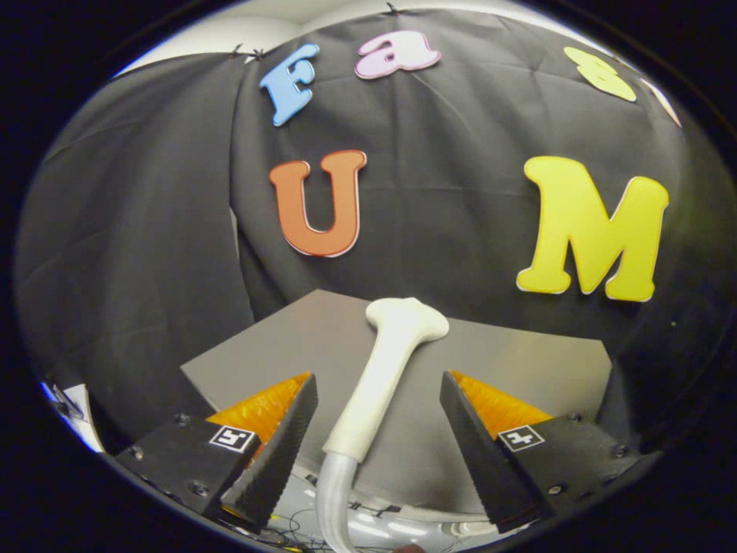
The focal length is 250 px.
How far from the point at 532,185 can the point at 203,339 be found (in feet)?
3.30

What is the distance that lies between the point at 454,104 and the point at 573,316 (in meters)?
0.59

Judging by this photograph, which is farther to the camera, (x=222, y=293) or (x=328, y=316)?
(x=222, y=293)

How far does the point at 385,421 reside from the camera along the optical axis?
181 mm

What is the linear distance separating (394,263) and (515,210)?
29.7 centimetres

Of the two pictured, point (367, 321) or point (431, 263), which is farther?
point (431, 263)

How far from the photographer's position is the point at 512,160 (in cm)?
37.4

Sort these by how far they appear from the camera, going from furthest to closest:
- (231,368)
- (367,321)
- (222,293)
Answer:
(222,293) → (367,321) → (231,368)

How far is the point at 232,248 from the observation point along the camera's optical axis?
2.328 feet

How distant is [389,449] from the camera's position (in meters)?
0.15

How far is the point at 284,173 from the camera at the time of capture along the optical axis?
0.60 metres

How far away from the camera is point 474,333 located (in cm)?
31.1

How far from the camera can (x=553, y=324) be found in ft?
1.41

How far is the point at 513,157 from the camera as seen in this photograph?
1.214ft

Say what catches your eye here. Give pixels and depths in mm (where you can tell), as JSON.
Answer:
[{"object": "black cloth wall", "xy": [138, 253]}, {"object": "white garment steamer", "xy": [384, 376], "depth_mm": 203}, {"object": "grey desk", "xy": [530, 369], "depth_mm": 226}]

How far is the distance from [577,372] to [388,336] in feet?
0.82

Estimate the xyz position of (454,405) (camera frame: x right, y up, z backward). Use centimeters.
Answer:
(4.7, -8.3, -11.4)

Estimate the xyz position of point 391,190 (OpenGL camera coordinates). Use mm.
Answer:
(49, 216, -508)
